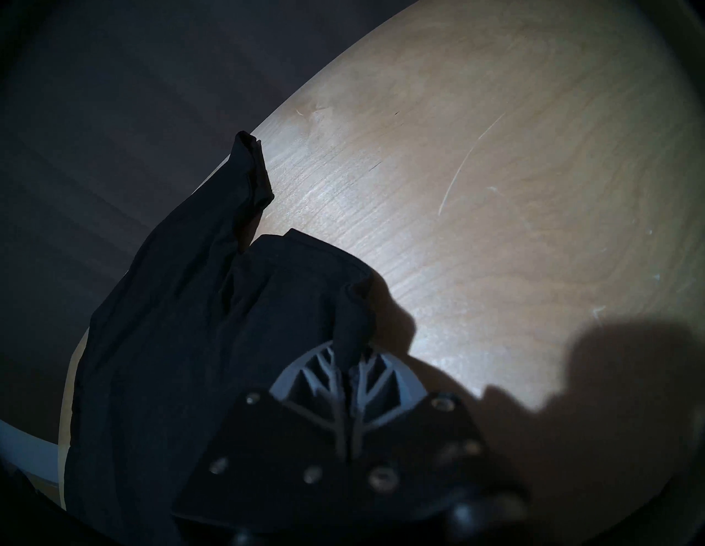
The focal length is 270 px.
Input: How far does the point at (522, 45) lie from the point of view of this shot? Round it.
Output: 6 in.
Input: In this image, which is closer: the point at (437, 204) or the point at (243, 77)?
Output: The point at (437, 204).
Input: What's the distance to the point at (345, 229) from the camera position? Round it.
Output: 6 in.
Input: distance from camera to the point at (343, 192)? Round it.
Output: 7 in.
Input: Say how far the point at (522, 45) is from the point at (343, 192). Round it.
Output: 6 in.
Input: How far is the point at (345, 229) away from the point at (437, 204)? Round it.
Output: 2 in.
